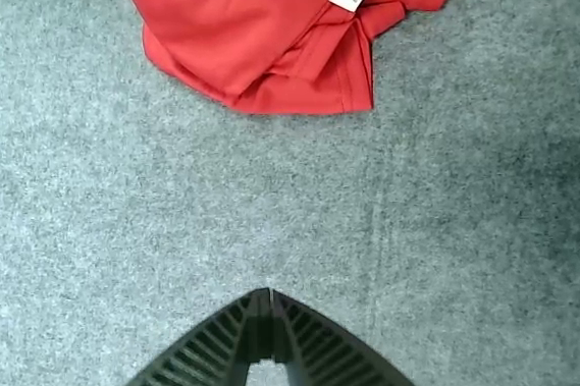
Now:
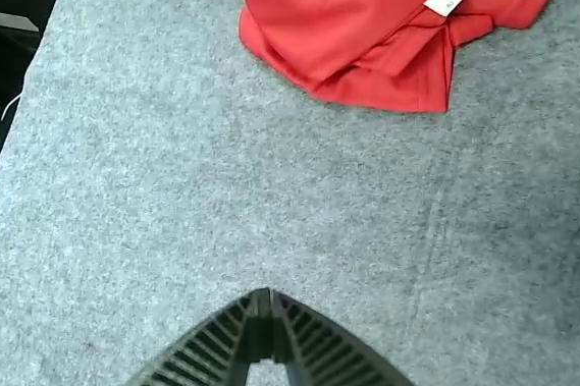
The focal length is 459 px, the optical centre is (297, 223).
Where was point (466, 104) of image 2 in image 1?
[391, 97]
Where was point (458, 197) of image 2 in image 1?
[398, 195]
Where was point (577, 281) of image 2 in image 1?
[526, 265]
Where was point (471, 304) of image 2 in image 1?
[427, 304]
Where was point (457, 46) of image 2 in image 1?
[372, 38]
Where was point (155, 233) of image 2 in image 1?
[94, 279]
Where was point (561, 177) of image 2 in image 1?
[496, 161]
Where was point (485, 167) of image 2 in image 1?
[420, 161]
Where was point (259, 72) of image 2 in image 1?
[173, 90]
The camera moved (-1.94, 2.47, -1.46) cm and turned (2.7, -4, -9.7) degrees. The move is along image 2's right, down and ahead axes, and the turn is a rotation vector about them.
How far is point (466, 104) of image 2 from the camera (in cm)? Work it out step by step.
Match in image 1: (391, 97)
Lens distortion: small
Without the rotation = (391, 97) rotated by (-2.7, 4, 9.7) degrees = (442, 138)
Shift in y = 138 - 104 = 34 px
Pixels from centre = 138 - 223 = -85 px
Depth = (focal length × move down - pixels from centre × move ahead) / shift = (459 × 2.47 - (-85) × (-1.46)) / 34 = (1133.73 - 124.1) / 34 = 1009.63 / 34 = 29.7 cm
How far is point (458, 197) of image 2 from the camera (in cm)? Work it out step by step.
Match in image 1: (398, 195)
Lens distortion: small
Without the rotation = (398, 195) rotated by (-2.7, 4, 9.7) degrees = (433, 237)
Shift in y = 237 - 197 = 40 px
Pixels from centre = 237 - 223 = 14 px
Depth = (focal length × move down - pixels from centre × move ahead) / shift = (459 × 2.47 - 14 × (-1.46)) / 40 = (1133.73 - (-20.44)) / 40 = 1154.17 / 40 = 28.9 cm
